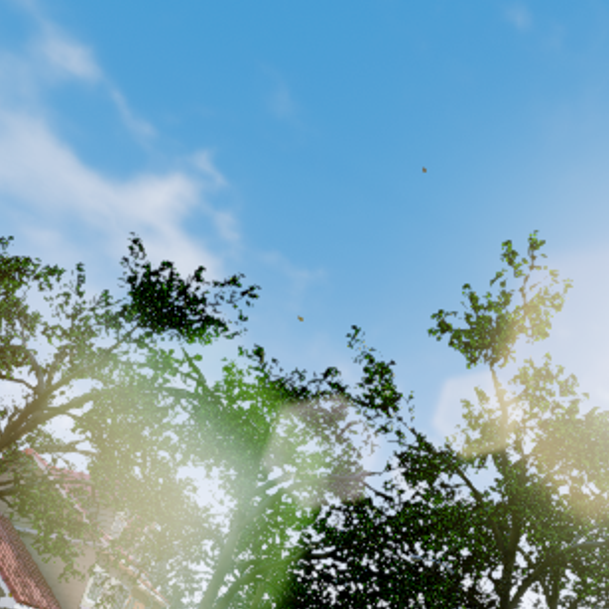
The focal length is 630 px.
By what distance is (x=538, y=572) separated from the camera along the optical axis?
20.1 m

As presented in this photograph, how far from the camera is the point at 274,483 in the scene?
59.5 ft

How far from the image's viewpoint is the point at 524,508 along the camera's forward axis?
20118mm

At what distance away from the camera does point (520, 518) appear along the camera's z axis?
22.1 m

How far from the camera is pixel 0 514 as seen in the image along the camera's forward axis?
1036 inches
